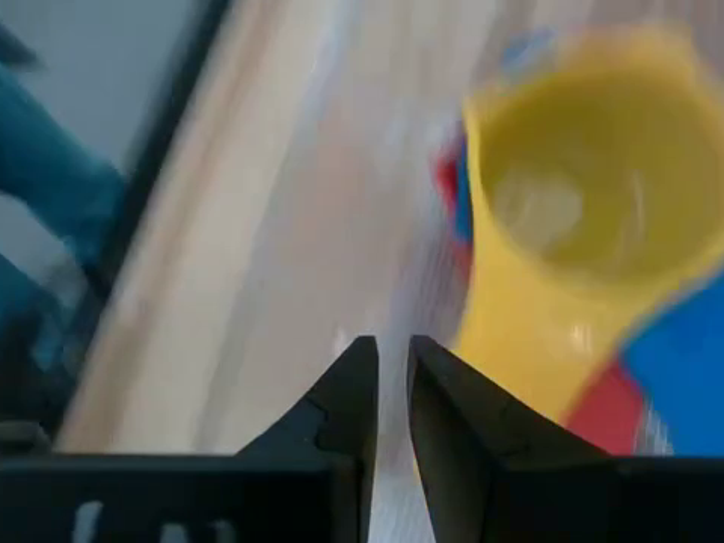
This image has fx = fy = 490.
- Depth to the blue cup near (711, 355), please. (in mm)
- Around 129 mm
- Looking at this photo, is pixel (444, 353) or pixel (634, 95) farther from where the picture was taken?
- Pixel (634, 95)
- From the camera, how far is pixel (677, 389)? (in mm)
- Around 128 mm
- Calculate the distance from pixel (267, 189) to pixel (323, 175). (in mm)
- Around 27 mm
- Quick check: how far is the blue cup near (711, 355) from pixel (444, 353)? (in mm)
- Around 83 mm
- What's the distance from my viewpoint to pixel (370, 239)? (in mm)
- Around 212 mm
- Is pixel (323, 175) less than 320 mm from the camera?
- Yes
- camera to pixel (267, 189) distance pls
(in mm)
- Around 225 mm
